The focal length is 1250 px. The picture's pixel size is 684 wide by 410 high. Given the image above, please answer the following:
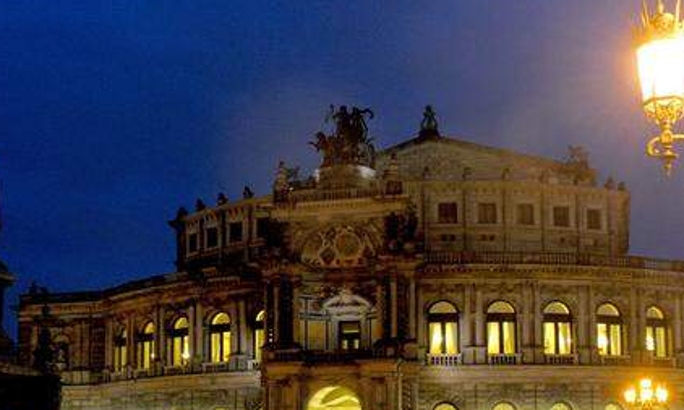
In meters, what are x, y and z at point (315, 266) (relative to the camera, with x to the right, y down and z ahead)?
(-1.46, 3.37, 68.33)

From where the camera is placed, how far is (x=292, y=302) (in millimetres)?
67628

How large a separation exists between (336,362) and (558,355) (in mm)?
13037

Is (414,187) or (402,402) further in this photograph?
(414,187)

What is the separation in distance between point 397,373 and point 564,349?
1111cm

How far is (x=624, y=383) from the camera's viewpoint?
6961 centimetres

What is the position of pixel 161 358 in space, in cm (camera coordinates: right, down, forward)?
(-1112, 948, 7718)

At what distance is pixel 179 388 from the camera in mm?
75282

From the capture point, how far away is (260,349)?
2835 inches

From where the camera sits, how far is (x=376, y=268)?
67131 millimetres

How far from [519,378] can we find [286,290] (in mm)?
13700

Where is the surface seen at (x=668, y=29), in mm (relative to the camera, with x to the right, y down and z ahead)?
(4097, -2196, 15547)

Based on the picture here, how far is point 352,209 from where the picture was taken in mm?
67510

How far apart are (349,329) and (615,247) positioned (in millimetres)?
20192

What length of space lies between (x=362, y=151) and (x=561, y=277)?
1374cm

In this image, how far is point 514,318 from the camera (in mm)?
69786

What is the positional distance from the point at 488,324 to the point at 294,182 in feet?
47.9

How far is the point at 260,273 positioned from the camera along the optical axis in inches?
2799

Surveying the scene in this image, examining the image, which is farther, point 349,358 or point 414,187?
point 414,187

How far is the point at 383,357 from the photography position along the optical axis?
211 ft
